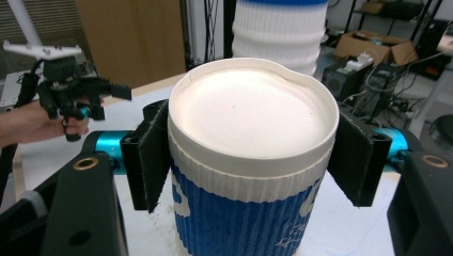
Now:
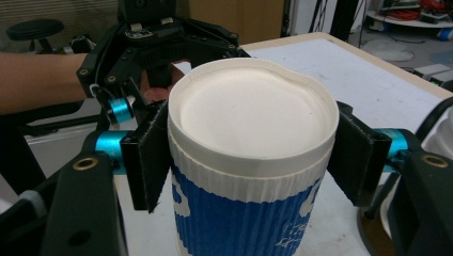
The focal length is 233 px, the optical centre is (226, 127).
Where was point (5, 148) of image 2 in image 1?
out of view
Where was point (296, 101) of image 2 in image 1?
moved
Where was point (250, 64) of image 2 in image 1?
moved
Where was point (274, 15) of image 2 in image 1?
[175, 44]
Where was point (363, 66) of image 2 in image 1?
hidden
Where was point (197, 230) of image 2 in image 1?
on the gripper
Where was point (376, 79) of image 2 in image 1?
hidden
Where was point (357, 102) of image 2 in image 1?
hidden
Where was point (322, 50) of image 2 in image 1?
hidden
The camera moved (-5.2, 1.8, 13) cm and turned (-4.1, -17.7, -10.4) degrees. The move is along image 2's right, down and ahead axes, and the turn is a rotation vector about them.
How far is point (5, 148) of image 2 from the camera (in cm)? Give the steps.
Same point in image 1: out of view, so can't triangulate
Estimated depth ≈ 38.9 cm
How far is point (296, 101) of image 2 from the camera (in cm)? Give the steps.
Same point in image 1: it moved, so can't triangulate
Estimated depth ≈ 8.4 cm
